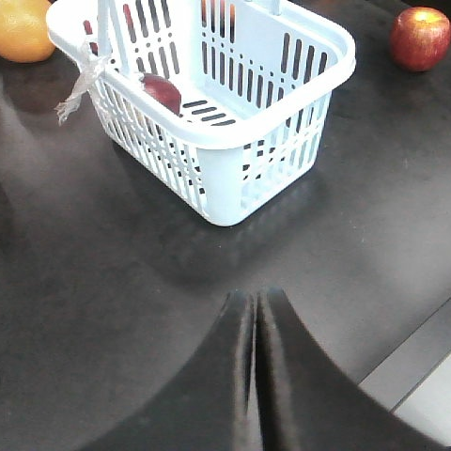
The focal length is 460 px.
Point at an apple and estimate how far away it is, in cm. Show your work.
Position in the image: (421, 30)
Endpoints: (390, 39), (450, 39)
Span in pixels = 450 − 390 = 60 px
True span ≈ 7.5 cm
Distance from the camera = focal length × true span / span in pixels = 460 × 7.5 / 60 = 57.5 cm
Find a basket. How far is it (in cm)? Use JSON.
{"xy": [256, 66], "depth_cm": 52.2}
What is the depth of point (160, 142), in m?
0.422
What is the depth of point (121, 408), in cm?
35.6
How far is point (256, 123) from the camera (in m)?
0.355
